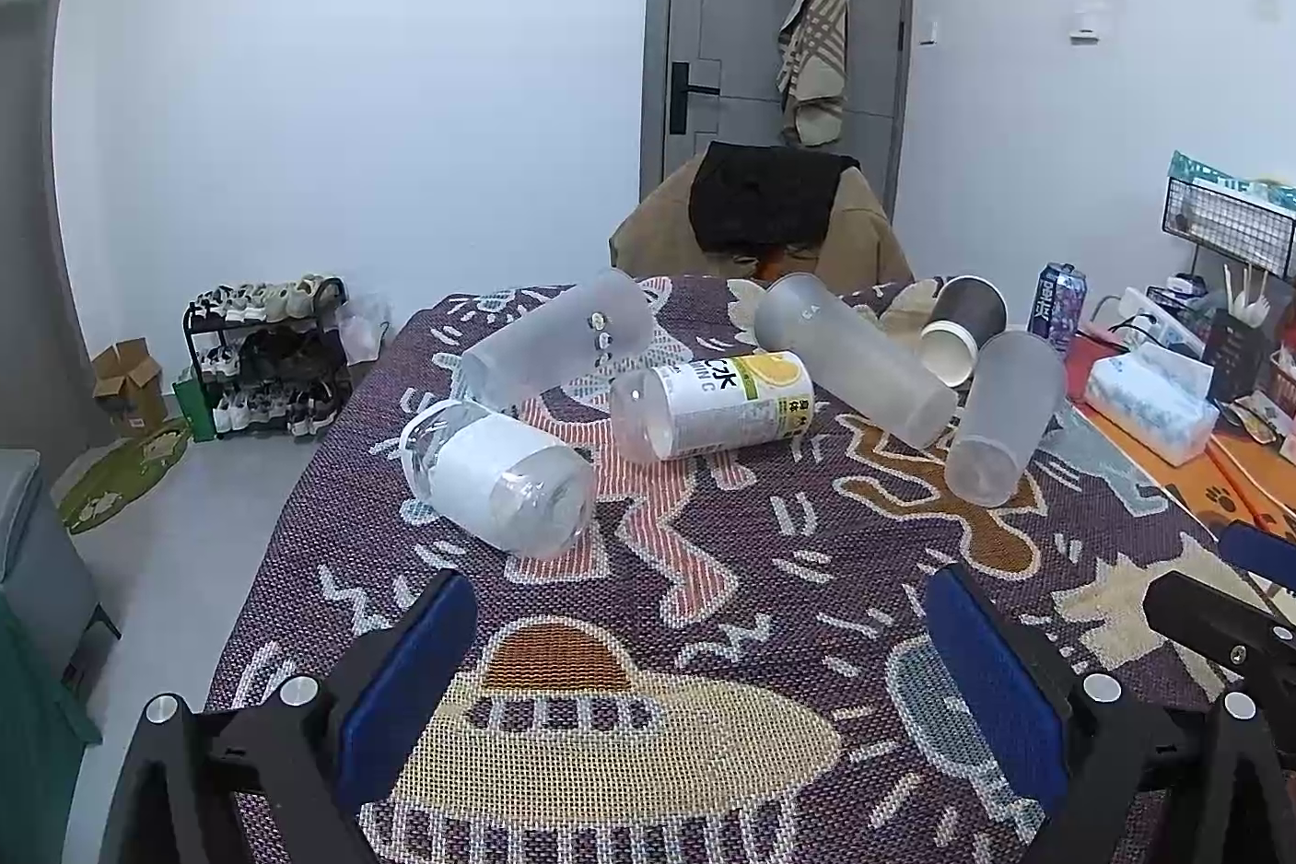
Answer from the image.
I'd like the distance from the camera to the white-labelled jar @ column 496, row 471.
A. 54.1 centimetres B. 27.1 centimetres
B
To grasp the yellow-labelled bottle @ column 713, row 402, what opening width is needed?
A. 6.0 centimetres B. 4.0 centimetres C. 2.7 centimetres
A
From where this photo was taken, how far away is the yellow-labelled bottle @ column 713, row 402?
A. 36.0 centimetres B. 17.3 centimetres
A
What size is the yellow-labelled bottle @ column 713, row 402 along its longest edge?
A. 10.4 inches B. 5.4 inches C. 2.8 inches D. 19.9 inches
B
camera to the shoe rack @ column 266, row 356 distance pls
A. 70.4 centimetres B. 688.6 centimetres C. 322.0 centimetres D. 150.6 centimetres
D
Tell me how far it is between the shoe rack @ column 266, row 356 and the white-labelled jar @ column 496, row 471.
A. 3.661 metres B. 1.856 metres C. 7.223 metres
B
